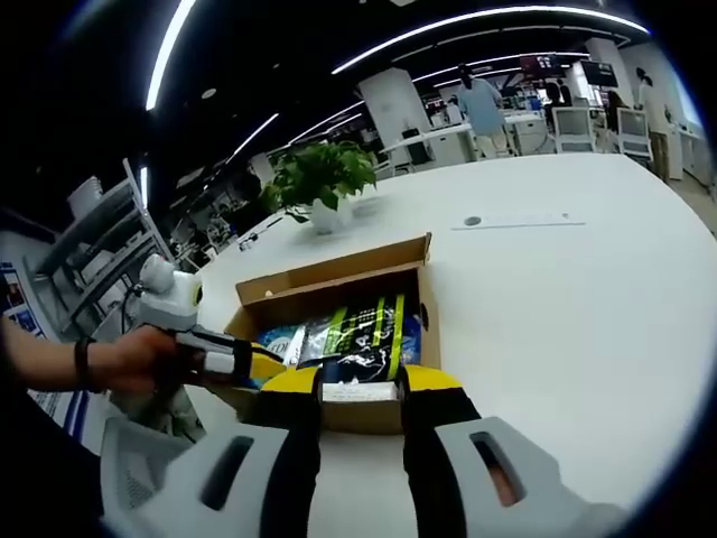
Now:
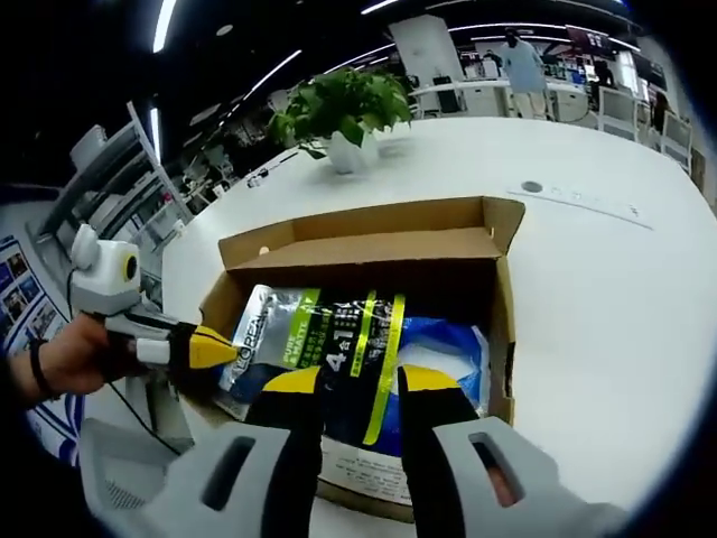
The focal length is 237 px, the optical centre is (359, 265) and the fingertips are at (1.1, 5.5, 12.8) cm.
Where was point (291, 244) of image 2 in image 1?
[288, 289]
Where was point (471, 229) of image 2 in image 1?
[416, 261]
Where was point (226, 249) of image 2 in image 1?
[242, 290]
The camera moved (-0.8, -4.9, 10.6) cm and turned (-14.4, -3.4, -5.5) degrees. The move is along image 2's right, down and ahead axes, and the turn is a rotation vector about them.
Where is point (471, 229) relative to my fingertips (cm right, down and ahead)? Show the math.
In image 1: (416, 261)
Lens distortion: too large to triangulate
Estimated depth ≈ 25.8 cm
Right of the camera ≈ 13.3 cm
Down from the camera ≈ -4.3 cm
From the fingertips = (right, down, depth) - fingertips = (13.3, -4.3, 25.8) - (1.1, 5.5, 12.8) = (12.2, -9.8, 13.0) cm
If I closed now, would that point be between the fingertips? no
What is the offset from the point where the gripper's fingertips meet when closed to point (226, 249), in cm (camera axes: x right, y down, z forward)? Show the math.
In image 1: (242, 290)
Lens distortion: significant, but it mostly cancels in the depth
Corrected for the turn = (242, 290) rotated by (14.4, 3.4, 5.5) degrees = (259, 220)
Disparity in x = 259 - 226 = 33 px
Pixels from centre = 259 - 359 = -100 px
Depth = (focal length * move right - pixels from centre * move ahead) / disparity = (237 * (-0.8) - (-100) * 10.6) / 33 = (-189.6 - (-1060)) / 33 = 870.4 / 33 = 26.4 cm
Right of the camera ≈ -16.7 cm
Down from the camera ≈ -2.0 cm
From the fingertips = (right, down, depth) - fingertips = (-16.7, -2.0, 26.4) - (1.1, 5.5, 12.8) = (-17.8, -7.5, 13.6) cm
If I closed now, would that point be between the fingertips? no
